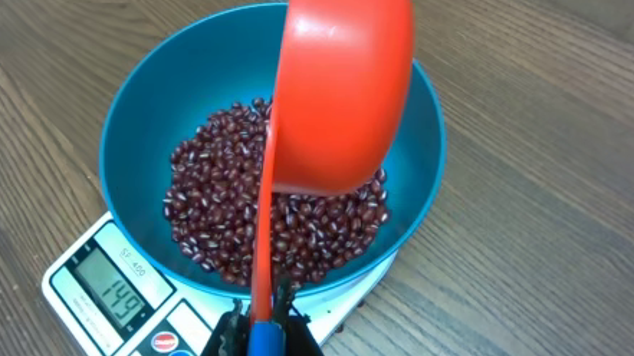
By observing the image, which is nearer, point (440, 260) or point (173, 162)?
point (173, 162)

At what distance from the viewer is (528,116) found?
14.00 inches

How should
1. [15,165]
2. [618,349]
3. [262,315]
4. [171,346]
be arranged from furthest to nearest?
[15,165]
[618,349]
[171,346]
[262,315]

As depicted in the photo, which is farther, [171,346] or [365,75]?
[171,346]

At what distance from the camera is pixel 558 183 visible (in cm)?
33.1

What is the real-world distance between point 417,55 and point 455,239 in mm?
157

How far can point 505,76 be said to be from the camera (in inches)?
14.68

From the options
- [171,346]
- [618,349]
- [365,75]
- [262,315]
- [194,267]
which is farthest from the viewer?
[618,349]

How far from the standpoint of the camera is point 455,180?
33.2 cm

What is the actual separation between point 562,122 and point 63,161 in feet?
1.22

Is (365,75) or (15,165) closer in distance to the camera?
(365,75)

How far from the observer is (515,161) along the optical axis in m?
0.34

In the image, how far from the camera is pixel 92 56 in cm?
38.5

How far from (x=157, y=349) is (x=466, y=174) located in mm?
230

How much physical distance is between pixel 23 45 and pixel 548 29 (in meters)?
0.45

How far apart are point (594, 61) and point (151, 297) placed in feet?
1.22

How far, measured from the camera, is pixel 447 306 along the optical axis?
29.2 centimetres

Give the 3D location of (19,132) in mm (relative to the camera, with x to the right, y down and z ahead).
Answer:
(-236, -36, 349)

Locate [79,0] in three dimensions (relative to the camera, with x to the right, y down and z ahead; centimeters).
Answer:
(-22.4, -16.8, 41.7)

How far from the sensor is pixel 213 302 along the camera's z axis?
26.8 centimetres

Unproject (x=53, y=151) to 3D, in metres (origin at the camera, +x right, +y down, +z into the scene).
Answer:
(-0.203, -0.020, 0.342)

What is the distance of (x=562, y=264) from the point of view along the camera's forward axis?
304 mm
